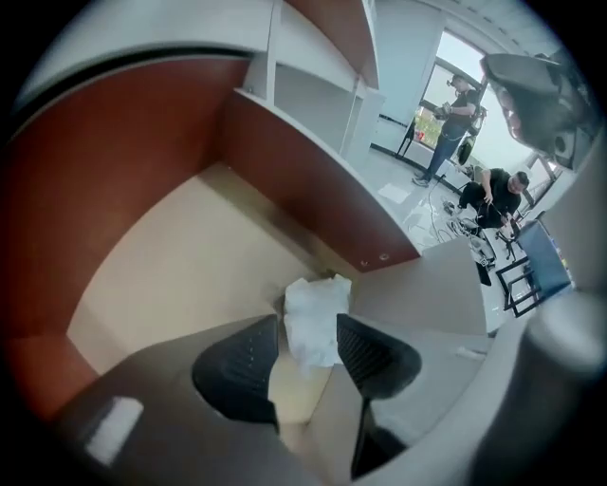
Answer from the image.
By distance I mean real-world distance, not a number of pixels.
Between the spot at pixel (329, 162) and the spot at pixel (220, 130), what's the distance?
~13 cm
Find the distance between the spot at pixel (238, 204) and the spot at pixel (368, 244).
~16 cm
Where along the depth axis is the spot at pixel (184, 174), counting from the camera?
~12 cm
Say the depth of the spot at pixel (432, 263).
~13 cm
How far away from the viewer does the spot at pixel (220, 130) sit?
~12 cm
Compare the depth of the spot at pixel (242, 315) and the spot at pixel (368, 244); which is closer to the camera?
the spot at pixel (242, 315)
